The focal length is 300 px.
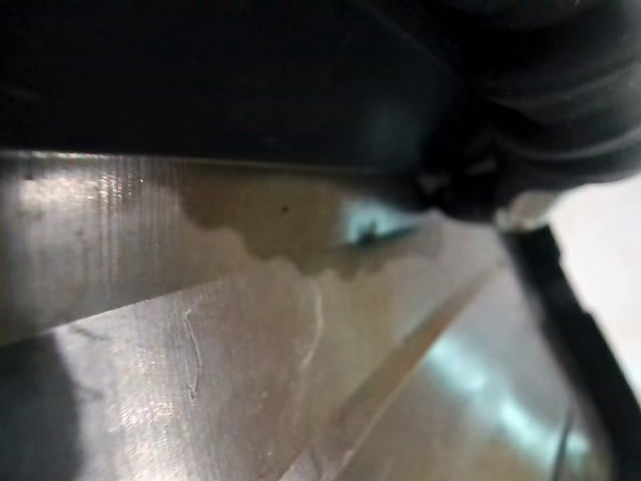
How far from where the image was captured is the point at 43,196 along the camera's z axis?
7.4cm

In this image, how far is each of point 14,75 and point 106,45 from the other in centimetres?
1.9

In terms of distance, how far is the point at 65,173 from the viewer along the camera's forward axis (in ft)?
0.255

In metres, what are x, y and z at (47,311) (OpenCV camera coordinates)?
(-0.067, 0.015, 0.071)

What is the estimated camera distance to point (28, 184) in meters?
0.073

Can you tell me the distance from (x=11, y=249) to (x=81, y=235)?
1.3 centimetres

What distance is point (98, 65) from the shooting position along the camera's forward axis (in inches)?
2.73

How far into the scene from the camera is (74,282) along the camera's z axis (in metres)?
0.075

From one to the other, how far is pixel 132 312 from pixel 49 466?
3.6 cm

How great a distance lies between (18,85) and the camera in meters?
0.063

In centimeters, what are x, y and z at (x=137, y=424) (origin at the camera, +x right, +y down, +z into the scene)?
(-4.9, 4.4, 7.6)

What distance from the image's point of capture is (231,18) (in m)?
0.075

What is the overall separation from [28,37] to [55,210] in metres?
0.037

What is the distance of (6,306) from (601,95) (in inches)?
6.52

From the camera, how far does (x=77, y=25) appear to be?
0.200ft

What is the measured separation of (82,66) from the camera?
0.068m

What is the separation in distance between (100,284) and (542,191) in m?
0.133

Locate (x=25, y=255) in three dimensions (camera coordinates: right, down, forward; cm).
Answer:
(-7.1, 0.2, 7.0)
